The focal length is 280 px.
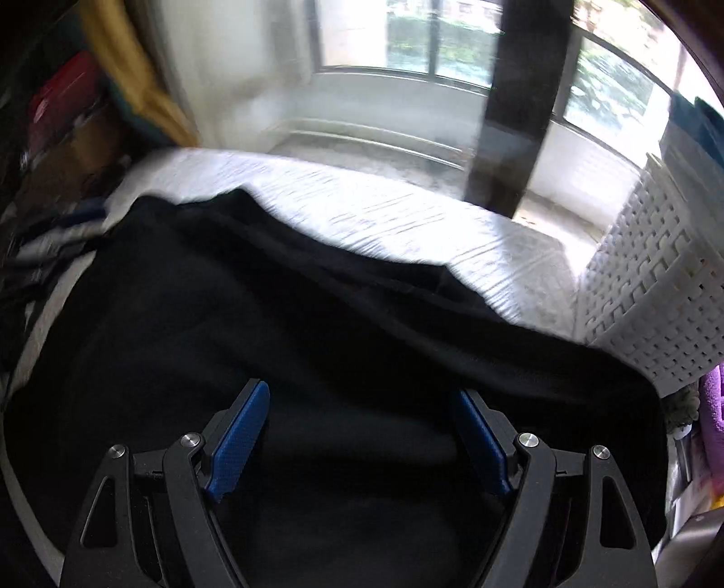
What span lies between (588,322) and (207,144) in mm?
529

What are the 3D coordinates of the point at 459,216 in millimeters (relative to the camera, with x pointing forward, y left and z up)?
(199, -78, 73)

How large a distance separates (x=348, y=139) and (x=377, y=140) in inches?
1.51

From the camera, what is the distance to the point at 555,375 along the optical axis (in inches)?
4.54

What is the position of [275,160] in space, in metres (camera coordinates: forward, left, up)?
(0.258, 0.090, 0.161)

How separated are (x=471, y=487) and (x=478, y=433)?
40mm

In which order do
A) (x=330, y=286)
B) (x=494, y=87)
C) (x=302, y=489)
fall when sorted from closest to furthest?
(x=302, y=489) < (x=330, y=286) < (x=494, y=87)

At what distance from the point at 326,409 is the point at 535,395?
99mm

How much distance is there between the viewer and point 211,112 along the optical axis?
11.68 inches

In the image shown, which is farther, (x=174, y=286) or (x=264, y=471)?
(x=174, y=286)

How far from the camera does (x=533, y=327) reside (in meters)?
0.148

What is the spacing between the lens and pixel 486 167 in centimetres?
25.1

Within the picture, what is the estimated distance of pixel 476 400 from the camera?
9.5 cm

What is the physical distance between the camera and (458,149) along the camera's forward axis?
0.259 m

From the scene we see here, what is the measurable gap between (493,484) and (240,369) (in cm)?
12.4

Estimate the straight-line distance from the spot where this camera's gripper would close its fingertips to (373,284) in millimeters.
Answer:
55

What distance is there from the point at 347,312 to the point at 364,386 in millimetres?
37

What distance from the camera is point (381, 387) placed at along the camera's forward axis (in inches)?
4.94

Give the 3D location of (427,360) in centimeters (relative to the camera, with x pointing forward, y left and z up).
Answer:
(12.1, -3.1, -2.2)

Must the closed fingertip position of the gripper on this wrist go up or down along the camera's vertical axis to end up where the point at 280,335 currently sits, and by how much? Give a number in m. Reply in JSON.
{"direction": "up", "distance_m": 0.023}

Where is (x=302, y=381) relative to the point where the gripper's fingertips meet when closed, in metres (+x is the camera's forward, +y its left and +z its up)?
(0.000, 0.029, 0.002)

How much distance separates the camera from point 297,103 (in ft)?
0.894

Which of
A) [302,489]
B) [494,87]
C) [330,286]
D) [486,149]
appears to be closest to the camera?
[302,489]

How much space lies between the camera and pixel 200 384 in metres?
0.126

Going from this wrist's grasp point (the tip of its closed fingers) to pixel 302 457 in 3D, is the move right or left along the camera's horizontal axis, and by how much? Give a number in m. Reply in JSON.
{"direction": "left", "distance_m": 0.026}

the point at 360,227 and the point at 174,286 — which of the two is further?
the point at 360,227
